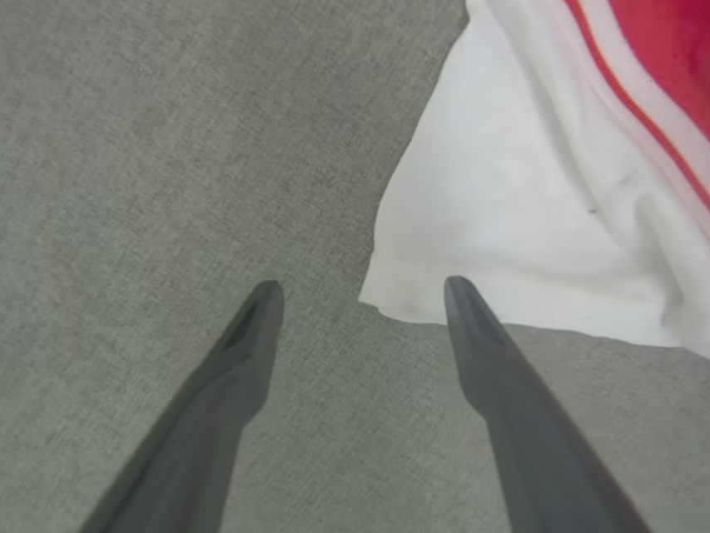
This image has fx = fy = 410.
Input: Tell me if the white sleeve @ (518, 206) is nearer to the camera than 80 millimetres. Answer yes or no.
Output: no
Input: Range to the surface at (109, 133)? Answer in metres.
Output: 0.13 metres
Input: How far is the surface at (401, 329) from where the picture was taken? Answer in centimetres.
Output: 14 centimetres
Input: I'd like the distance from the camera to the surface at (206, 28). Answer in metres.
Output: 0.12 metres
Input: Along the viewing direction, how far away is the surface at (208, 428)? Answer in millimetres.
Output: 71 millimetres
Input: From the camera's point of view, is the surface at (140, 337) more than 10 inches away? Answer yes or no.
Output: no
